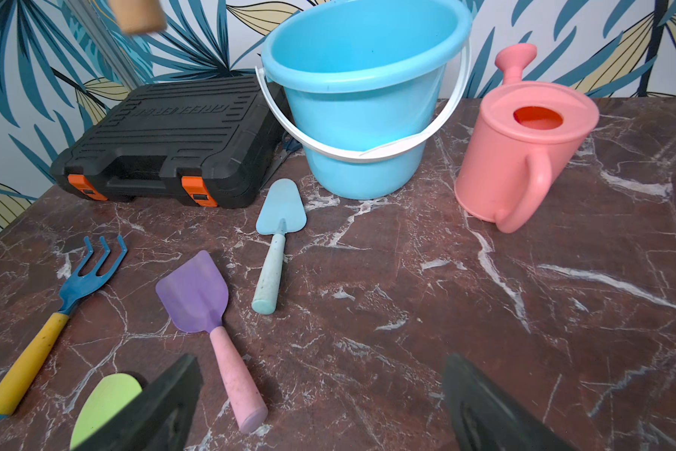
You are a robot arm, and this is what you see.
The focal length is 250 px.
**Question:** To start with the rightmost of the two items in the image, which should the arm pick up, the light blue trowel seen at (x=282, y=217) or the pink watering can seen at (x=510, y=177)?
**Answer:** The pink watering can

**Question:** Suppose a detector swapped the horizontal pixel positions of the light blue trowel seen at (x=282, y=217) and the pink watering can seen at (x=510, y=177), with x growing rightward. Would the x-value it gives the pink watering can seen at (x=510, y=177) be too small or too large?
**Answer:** Too small

